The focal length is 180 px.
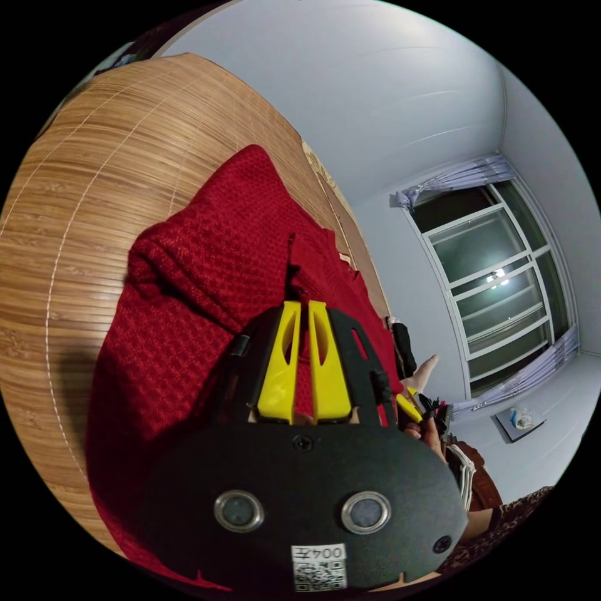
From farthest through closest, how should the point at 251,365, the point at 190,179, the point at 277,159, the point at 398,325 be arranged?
the point at 398,325 > the point at 277,159 > the point at 190,179 > the point at 251,365

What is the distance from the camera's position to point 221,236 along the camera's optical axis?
10.1 centimetres

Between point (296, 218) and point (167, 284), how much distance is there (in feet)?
0.665

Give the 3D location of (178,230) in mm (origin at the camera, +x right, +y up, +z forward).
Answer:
(-66, 40, 75)

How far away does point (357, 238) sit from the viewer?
41.70 inches

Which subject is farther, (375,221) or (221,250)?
(375,221)

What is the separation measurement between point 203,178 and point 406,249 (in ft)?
7.915

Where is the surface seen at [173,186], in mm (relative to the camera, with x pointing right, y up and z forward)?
(-110, 101, 103)

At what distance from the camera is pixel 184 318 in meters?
0.095

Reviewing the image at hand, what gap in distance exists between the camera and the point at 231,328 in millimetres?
119

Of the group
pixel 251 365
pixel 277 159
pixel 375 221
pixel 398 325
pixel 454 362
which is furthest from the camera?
pixel 375 221

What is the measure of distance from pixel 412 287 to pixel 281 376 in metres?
2.297

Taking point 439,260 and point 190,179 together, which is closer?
point 190,179

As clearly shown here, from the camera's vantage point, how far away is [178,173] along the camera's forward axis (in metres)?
0.108

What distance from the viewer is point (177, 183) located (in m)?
0.107

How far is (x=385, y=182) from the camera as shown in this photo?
1972 millimetres

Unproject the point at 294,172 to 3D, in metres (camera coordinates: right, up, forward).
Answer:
(-0.023, 0.373, 0.408)

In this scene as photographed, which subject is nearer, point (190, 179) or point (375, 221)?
point (190, 179)

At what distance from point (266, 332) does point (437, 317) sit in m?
2.290

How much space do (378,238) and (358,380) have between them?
99.77 inches

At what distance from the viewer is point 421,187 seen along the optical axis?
1736 mm

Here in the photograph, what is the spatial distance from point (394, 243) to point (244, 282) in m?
2.451

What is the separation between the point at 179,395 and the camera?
77 mm
